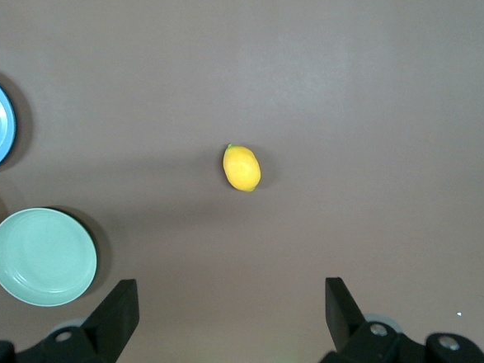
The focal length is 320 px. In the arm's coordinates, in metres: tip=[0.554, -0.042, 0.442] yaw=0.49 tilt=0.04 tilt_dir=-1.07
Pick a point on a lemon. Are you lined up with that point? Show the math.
Lemon: at (241, 164)
Where the gripper would land: (244, 166)
Gap right in the image ~ -0.007 m
Gap up in the image ~ 0.004 m
Image right, in the arm's axes = (cos(yaw), sin(yaw)) = (cos(0.49), sin(0.49)) = (0.882, 0.471)
Image up, in the arm's axes = (-sin(yaw), cos(yaw)) = (-0.471, 0.882)
Move = gap right * image right + gap up * image up = -0.007 * (0.882, 0.471) + 0.004 * (-0.471, 0.882) = (-0.008, 0.000) m
New position = tip + move = (0.554, -0.042) + (-0.008, 0.000) = (0.546, -0.042) m
Distance to move = sqrt((-0.008)**2 + 0.000**2) = 0.008 m
Lined up (within 0.02 m)? 0.008 < 0.02, so yes
